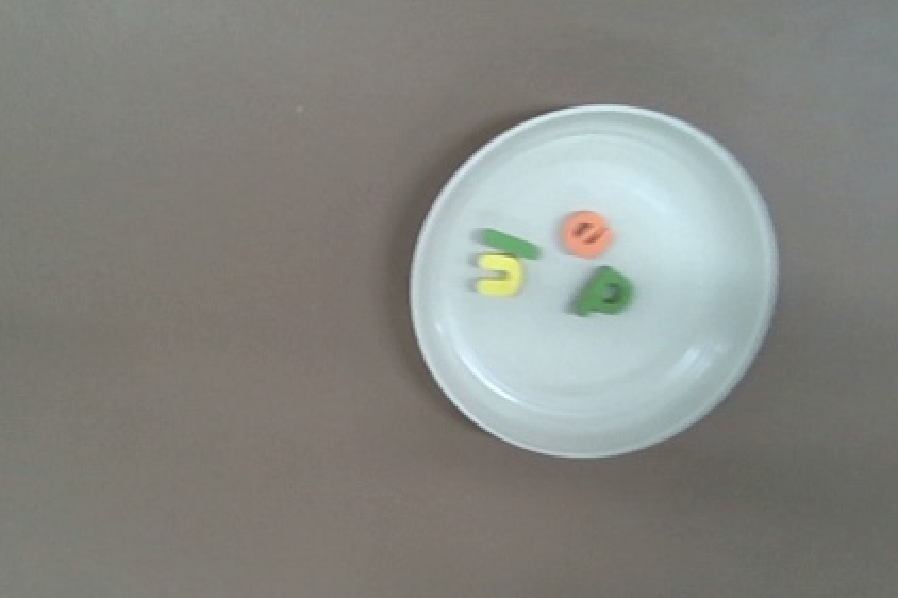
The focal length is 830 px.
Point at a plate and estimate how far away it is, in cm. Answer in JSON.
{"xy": [594, 281], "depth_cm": 46.7}
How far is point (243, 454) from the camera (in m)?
0.507
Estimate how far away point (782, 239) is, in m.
0.464
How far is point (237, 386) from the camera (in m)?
0.493
